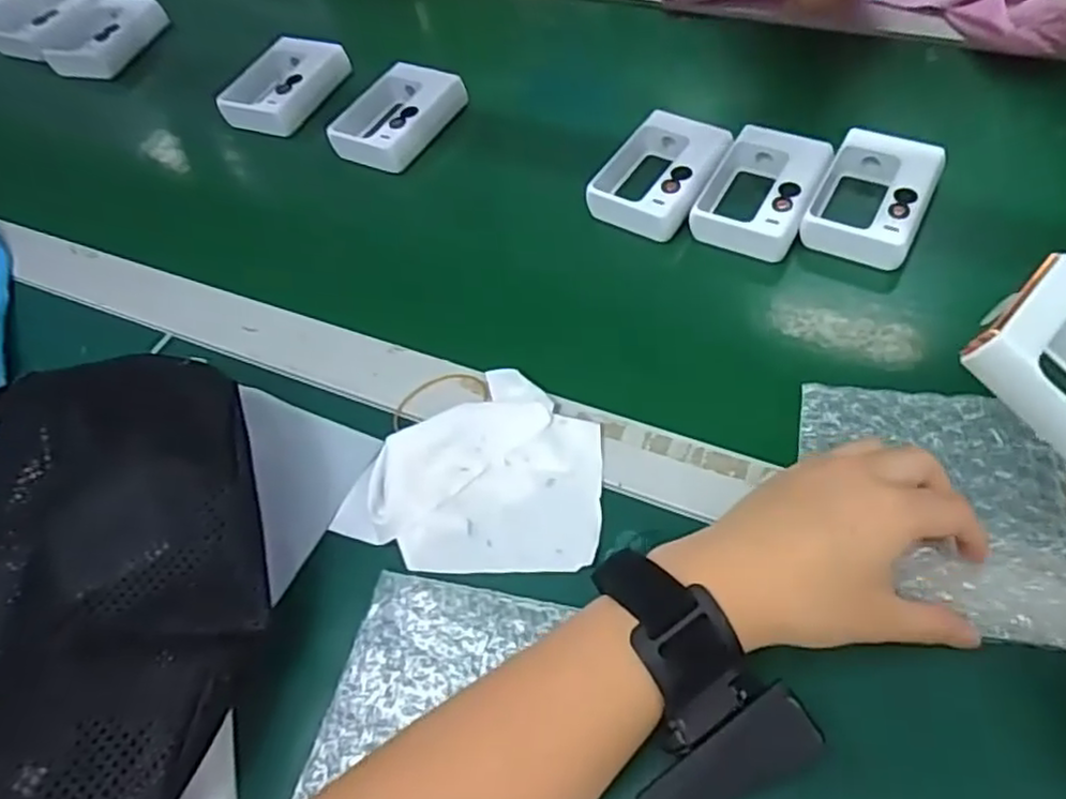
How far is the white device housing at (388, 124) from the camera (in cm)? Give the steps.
Edges: (351, 162), (443, 71)
Real size ~ 10.0 cm
Size in pixels = sqrt((443 - 351)**2 + (162 - 71)**2) = 129 px
Focal length ~ 730 px
Depth = focal length * real size / size in pixels = 730 * 10.0 / 129 = 56.6 cm
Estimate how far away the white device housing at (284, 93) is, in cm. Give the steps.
Edges: (240, 129), (328, 42)
Real size ~ 10.3 cm
Size in pixels = sqrt((328 - 240)**2 + (129 - 42)**2) = 124 px
Depth = focal length * real size / size in pixels = 730 * 10.3 / 124 = 60.6 cm
